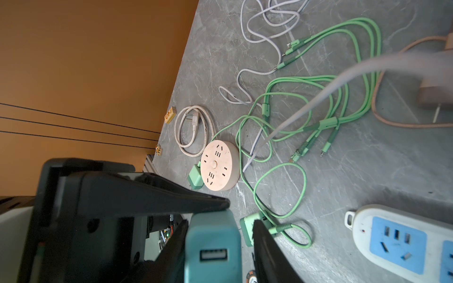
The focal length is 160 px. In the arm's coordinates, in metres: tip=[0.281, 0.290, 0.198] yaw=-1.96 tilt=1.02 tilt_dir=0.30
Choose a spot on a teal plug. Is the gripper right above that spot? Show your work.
Teal plug: pixel (211, 228)
Where the gripper would land: (318, 203)
Offset right in the image: about 0.013 m (measured parallel to the ground, though from here the point appears left of the landing spot)
Offset up in the image: about 0.005 m (measured parallel to the ground, though from here the point appears below the landing spot)
Image right, in the arm's axes = (cos(yaw), sin(yaw)) = (cos(-1.96), sin(-1.96)) = (-0.379, -0.925)
Image up, in the arm's axes = (-sin(yaw), cos(yaw)) = (0.925, -0.379)
Move = offset right * image right + offset up * image up = 0.013 * (-0.379, -0.925) + 0.005 * (0.925, -0.379) = (0.000, -0.014) m
New position = tip + move = (0.281, 0.290) + (0.000, -0.014) = (0.281, 0.276) m
Length of the move = sqrt(0.000^2 + (-0.014)^2) = 0.014 m
Lined up (within 0.02 m)? 0.014 < 0.02, so yes
